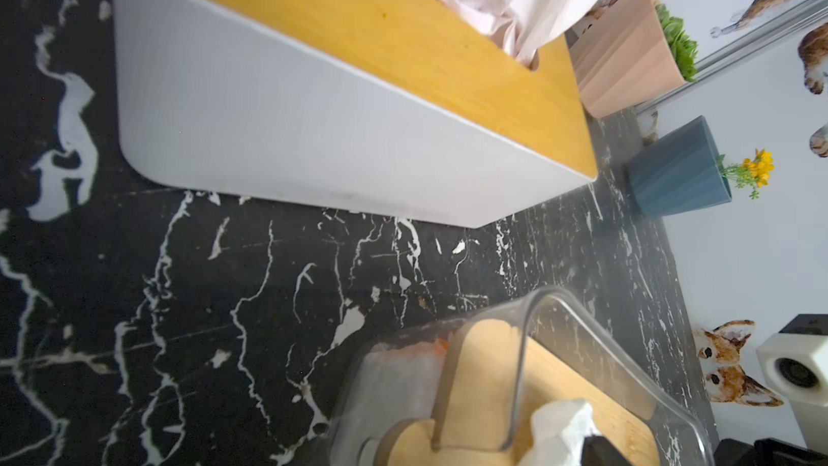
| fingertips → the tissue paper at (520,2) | 18.3cm |
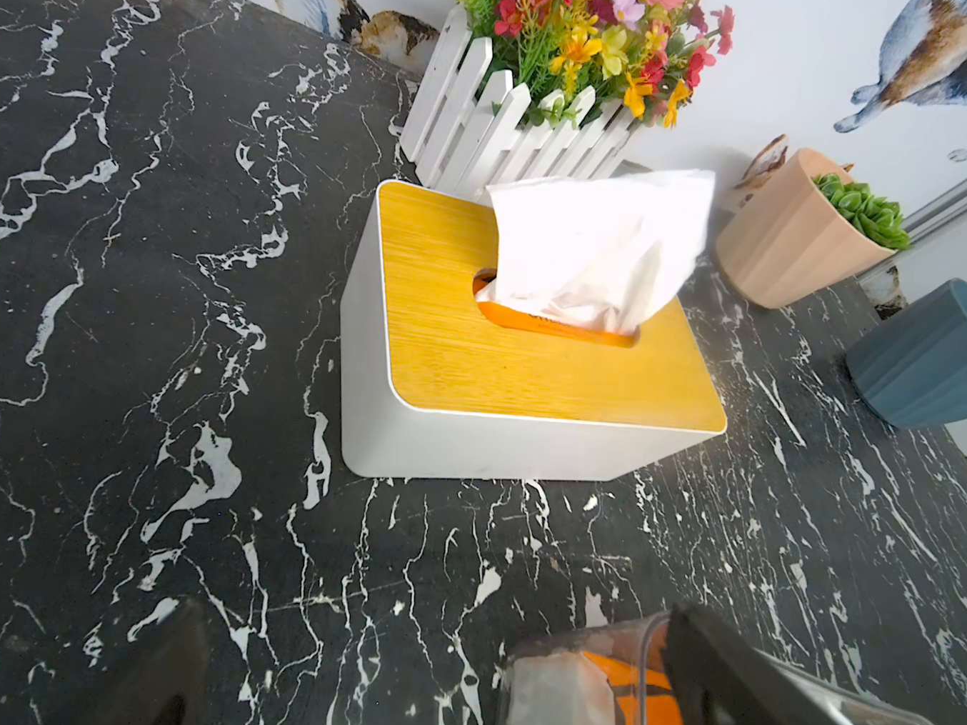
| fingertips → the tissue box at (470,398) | 12.0cm |
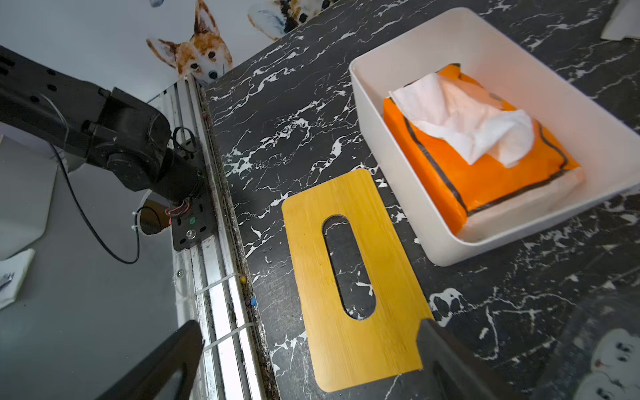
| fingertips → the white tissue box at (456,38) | 30.5cm |
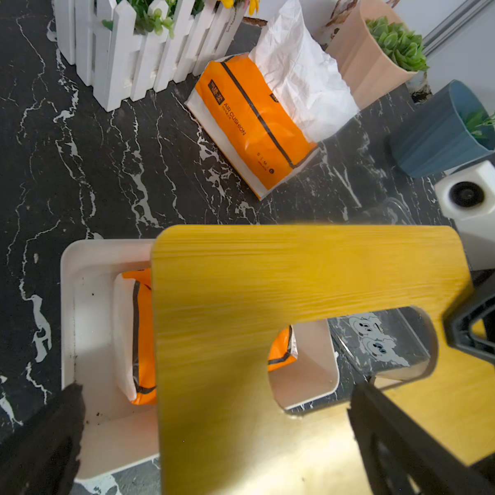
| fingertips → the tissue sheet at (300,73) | 32.0cm |
